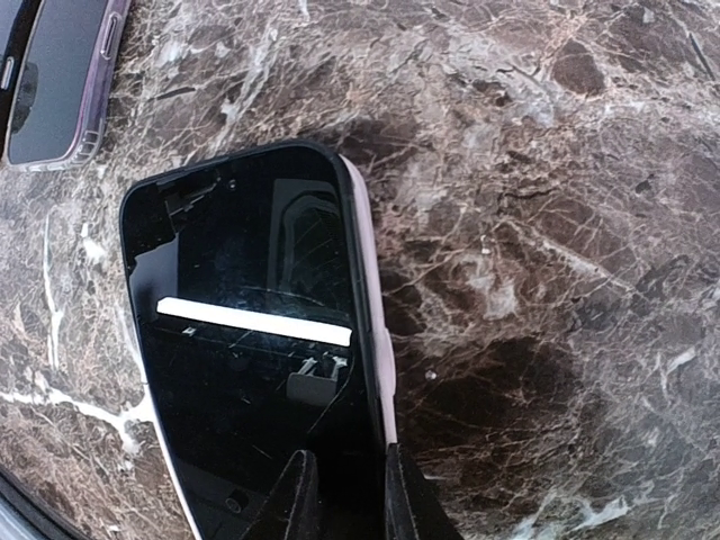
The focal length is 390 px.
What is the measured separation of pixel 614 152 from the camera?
0.275 feet

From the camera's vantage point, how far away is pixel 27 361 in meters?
0.147

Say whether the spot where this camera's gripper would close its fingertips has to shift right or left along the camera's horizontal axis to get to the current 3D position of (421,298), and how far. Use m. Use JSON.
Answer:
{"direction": "right", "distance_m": 0.018}

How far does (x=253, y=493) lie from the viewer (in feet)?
0.340

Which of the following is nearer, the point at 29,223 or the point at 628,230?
the point at 628,230

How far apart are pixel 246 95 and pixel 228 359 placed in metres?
0.078

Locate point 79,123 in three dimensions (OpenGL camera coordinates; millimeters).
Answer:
(-101, 55, -112)

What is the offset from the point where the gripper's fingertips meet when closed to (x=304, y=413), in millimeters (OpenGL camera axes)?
(-12, 15, -1)

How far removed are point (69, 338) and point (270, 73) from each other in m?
0.135

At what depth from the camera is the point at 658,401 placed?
0.274 feet

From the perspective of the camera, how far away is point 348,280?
8.8cm

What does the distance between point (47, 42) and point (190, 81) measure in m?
0.099

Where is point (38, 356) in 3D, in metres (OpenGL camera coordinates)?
(-0.152, -0.042, -0.143)

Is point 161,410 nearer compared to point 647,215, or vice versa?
point 647,215

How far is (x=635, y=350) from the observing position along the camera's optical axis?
85 mm

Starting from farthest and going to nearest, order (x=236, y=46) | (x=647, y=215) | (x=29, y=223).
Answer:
(x=29, y=223), (x=236, y=46), (x=647, y=215)

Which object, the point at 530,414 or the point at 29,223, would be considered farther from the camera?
the point at 29,223

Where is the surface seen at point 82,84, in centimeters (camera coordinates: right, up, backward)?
(-10.2, 7.1, -11.2)

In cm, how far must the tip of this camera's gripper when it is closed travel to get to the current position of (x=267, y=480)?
2.8

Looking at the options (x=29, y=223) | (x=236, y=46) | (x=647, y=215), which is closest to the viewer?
(x=647, y=215)

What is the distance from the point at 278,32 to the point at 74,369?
6.16 inches

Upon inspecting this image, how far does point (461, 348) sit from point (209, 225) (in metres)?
0.073

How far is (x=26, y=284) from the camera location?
0.467 ft

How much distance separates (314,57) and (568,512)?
160 mm

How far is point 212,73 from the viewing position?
11.0 cm

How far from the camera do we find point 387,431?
3.68 inches

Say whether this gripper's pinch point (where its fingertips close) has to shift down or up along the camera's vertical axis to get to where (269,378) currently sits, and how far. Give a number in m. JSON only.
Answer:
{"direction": "up", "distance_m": 0.024}
